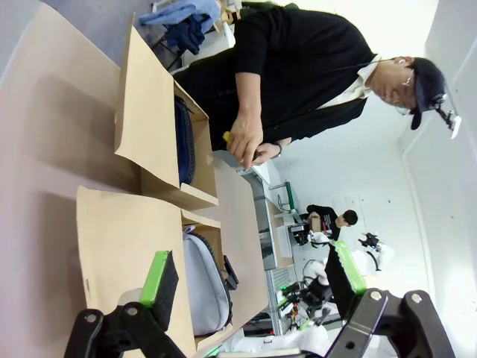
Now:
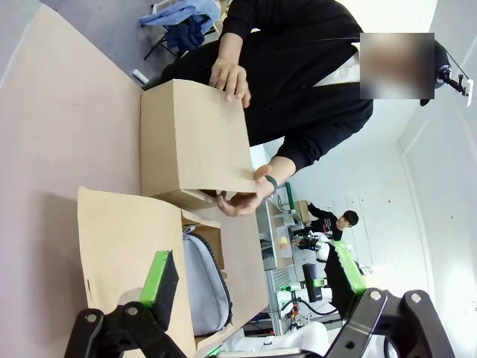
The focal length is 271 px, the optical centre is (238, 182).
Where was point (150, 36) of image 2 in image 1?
[150, 35]
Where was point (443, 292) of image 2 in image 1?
[443, 292]
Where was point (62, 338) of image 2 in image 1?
[61, 338]
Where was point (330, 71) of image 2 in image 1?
moved
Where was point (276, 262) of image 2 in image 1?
[276, 262]
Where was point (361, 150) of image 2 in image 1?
[361, 149]
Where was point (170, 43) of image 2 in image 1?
[170, 42]
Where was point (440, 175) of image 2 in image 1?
[440, 175]
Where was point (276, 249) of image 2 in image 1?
[276, 249]
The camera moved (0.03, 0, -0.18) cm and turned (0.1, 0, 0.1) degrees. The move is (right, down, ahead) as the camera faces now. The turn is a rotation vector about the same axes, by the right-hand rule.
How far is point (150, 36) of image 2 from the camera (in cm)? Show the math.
Match in image 1: (150, 35)
Lens distortion: too large to triangulate
Depth by eye ≈ 208.7 cm
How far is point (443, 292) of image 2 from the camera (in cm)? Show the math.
Match in image 1: (443, 292)
Lens distortion: too large to triangulate
Depth by eye ≈ 259.6 cm
